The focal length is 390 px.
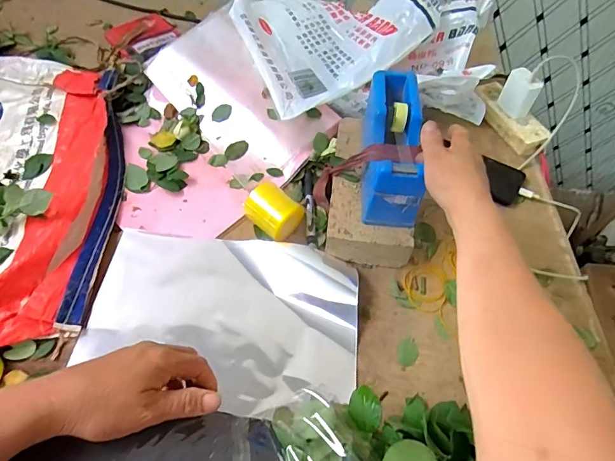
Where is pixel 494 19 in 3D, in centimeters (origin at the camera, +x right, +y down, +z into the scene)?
(51.7, -58.4, 109.2)

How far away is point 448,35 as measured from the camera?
65.8cm

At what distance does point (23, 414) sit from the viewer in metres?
0.24

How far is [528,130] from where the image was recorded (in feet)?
2.15

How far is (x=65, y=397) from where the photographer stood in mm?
259

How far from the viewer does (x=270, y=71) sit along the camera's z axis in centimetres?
63.5

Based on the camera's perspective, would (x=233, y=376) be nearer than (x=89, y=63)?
Yes

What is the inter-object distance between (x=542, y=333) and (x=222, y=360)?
33.8cm

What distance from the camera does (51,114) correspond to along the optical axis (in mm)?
635

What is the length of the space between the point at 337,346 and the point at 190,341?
0.17 m

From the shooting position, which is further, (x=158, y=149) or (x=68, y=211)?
(x=158, y=149)

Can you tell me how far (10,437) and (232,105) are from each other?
52.4cm

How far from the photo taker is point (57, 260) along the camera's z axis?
1.616 ft

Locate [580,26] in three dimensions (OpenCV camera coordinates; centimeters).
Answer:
(76.6, -57.3, 110.8)

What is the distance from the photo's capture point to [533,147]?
645 millimetres

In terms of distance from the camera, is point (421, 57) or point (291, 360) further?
point (421, 57)

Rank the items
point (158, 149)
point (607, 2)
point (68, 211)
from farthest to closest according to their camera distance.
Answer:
point (607, 2), point (158, 149), point (68, 211)

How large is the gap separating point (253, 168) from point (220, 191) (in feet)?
0.21

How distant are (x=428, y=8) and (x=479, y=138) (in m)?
0.23

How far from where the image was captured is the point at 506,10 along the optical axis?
1077 mm

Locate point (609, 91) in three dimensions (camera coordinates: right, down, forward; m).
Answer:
(0.979, -0.450, 1.280)

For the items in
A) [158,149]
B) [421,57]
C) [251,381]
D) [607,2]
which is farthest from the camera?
[607,2]

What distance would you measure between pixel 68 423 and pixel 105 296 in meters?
0.25
